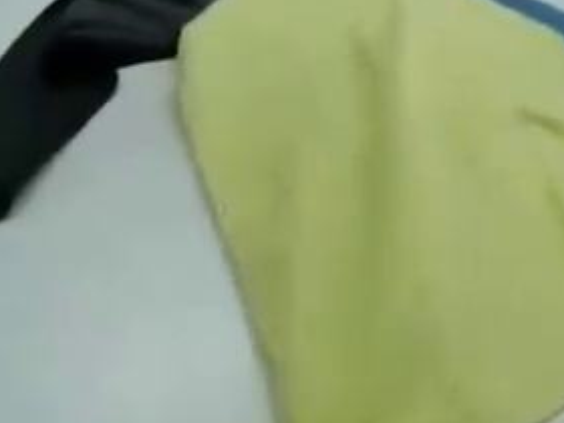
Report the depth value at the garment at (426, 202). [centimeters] approximately 18.1 centimeters
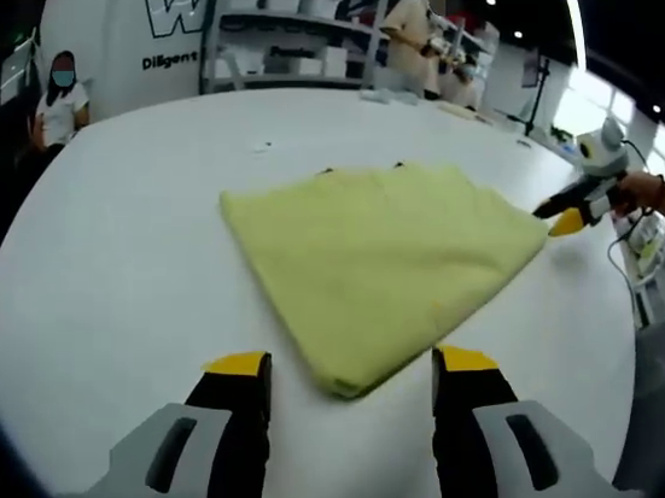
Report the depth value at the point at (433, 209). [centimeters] approximately 26.3 centimeters
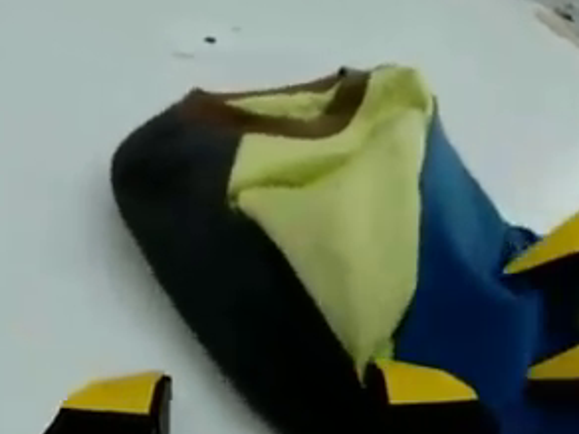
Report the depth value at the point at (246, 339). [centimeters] approximately 13.0 centimeters
